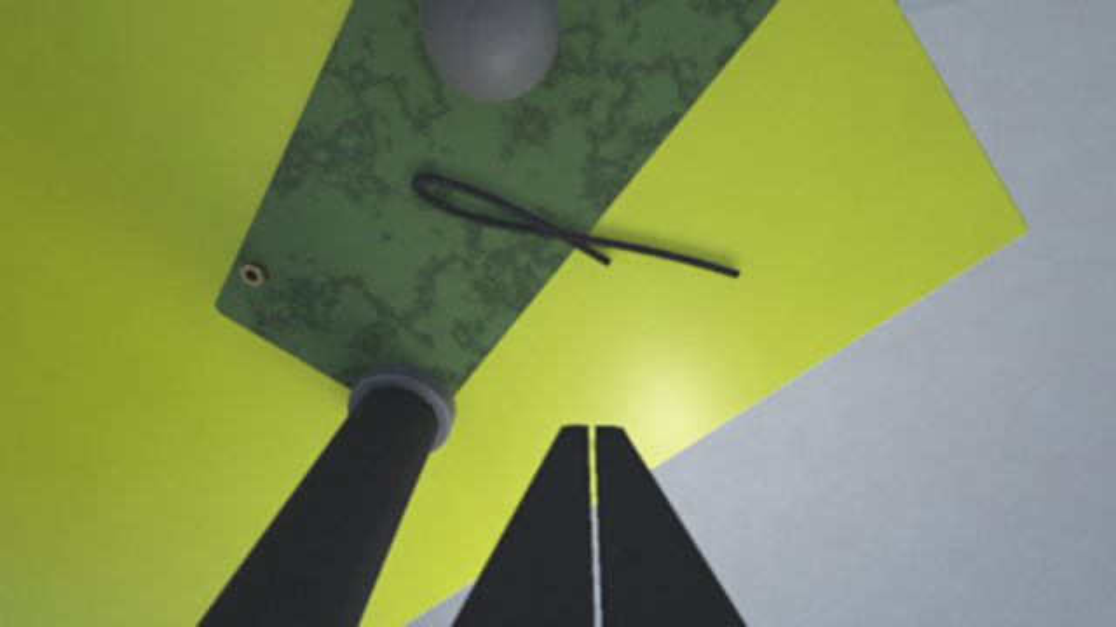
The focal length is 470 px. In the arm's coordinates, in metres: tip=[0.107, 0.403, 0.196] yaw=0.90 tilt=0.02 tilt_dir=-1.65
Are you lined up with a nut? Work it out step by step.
Nut: at (251, 276)
Going straight down, the gripper lands at: (588, 184)
Error right in the picture ~ -0.260 m
Error up in the picture ~ -0.068 m
Picture right, in the arm's axes = (cos(yaw), sin(yaw)) = (cos(0.90), sin(0.90)) = (0.622, 0.783)
Picture up, in the arm's axes = (-sin(yaw), cos(yaw)) = (-0.783, 0.622)
Move = error right * picture right + error up * picture up = -0.260 * (0.622, 0.783) + (-0.068) * (-0.783, 0.622) = (-0.108, -0.246) m
New position = tip + move = (0.107, 0.403) + (-0.108, -0.246) = (-0.001, 0.157) m
Distance to move = sqrt((-0.108)**2 + (-0.246)**2) = 0.269 m
Lined up (within 0.02 m)? 0.269 >= 0.02, so no
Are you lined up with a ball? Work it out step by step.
Ball: at (490, 44)
Going straight down, the gripper lands at: (588, 184)
Error right in the picture ~ -0.048 m
Error up in the picture ~ 0.080 m
Picture right, in the arm's axes = (cos(yaw), sin(yaw)) = (cos(0.90), sin(0.90)) = (0.622, 0.783)
Picture up, in the arm's axes = (-sin(yaw), cos(yaw)) = (-0.783, 0.622)
Move = error right * picture right + error up * picture up = -0.048 * (0.622, 0.783) + 0.080 * (-0.783, 0.622) = (-0.092, 0.012) m
New position = tip + move = (0.107, 0.403) + (-0.092, 0.012) = (0.015, 0.415) m
Distance to move = sqrt((-0.092)**2 + 0.012**2) = 0.093 m
Lined up (within 0.02 m)? 0.093 >= 0.02, so no
